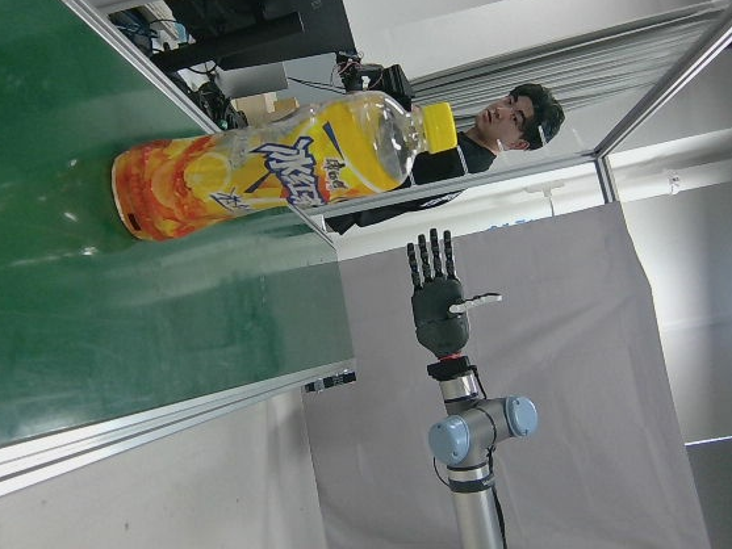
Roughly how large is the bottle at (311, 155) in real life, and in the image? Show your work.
Physical size: about 21.7 cm
Opposite edges: (116, 201), (454, 122)
Apparent size = sqrt((454 - 116)^2 + (201 - 122)^2) = 347 px
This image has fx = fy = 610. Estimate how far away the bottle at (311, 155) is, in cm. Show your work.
Distance from the camera = focal length * physical size / apparent size = 610 * 21.7 / 347 = 38.1 cm
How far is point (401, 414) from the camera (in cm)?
157.1
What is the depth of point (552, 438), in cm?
150.4
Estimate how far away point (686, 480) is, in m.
1.45
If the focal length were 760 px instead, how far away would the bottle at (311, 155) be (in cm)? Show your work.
Distance from the camera = focal length * physical size / apparent size = 760 * 21.7 / 347 = 47.5 cm
